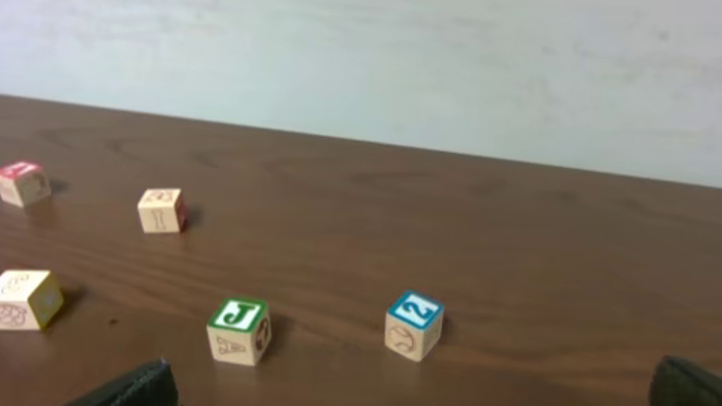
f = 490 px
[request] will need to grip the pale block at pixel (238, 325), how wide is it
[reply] 4.1cm
